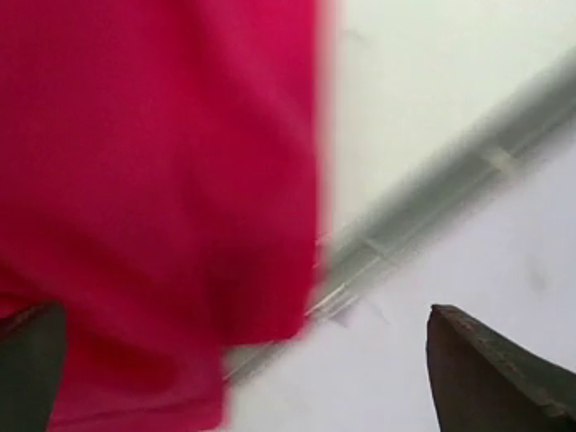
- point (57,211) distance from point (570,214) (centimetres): 23.6
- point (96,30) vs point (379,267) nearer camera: point (96,30)
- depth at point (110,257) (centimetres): 19.2
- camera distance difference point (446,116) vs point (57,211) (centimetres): 6.9
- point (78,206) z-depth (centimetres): 17.9
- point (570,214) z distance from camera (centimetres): 30.9
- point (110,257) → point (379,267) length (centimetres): 11.7
